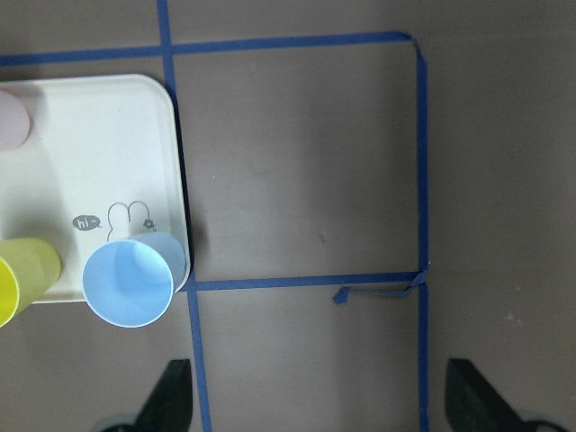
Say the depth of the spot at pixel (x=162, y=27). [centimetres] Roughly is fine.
39
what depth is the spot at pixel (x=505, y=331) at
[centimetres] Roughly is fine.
44
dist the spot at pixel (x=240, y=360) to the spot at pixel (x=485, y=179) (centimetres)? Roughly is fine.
31
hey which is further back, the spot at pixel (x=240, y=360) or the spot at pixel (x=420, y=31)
spot at pixel (x=240, y=360)
